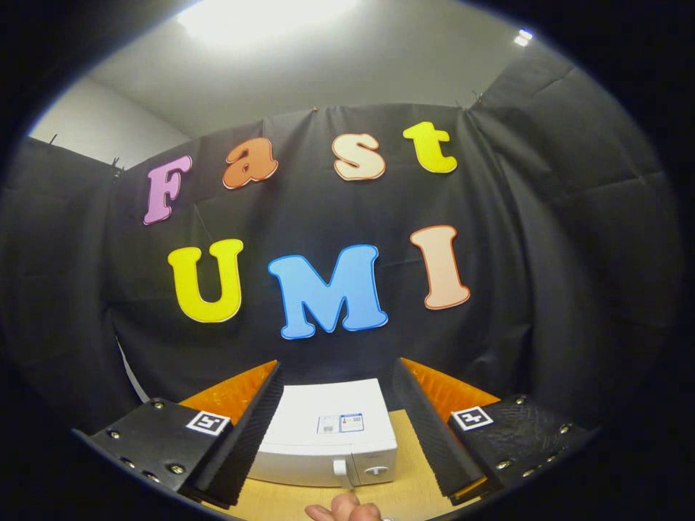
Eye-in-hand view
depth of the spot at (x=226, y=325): 26.4 inches.
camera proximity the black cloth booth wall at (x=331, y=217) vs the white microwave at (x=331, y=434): The white microwave.
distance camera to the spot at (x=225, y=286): 27.0 inches.
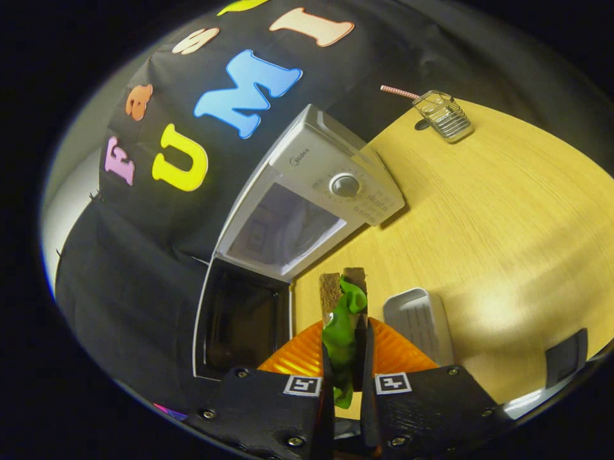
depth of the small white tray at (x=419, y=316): 8.5 inches.
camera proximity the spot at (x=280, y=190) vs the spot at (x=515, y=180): The spot at (x=515, y=180).
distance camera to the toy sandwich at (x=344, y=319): 4.4 inches.
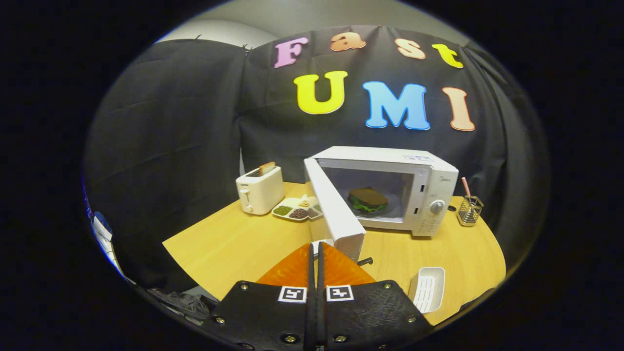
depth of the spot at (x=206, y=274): 10.6 inches.
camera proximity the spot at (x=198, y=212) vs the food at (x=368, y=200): The food at (x=368, y=200).
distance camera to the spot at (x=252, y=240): 17.1 inches.
